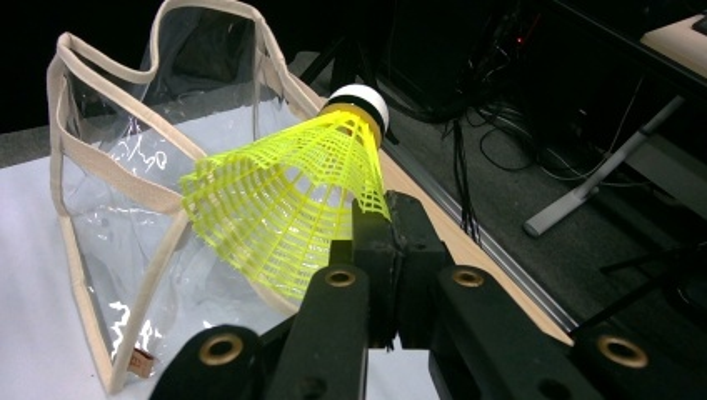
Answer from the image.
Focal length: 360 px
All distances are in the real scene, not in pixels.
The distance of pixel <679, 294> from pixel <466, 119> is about 1.13 m.
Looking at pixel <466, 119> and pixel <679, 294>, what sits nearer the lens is pixel <679, 294>.
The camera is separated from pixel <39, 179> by 0.41 m.
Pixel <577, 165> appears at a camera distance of 1.65 m.
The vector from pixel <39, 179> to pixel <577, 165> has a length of 1.87 m.
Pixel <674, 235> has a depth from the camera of 1.50 m.
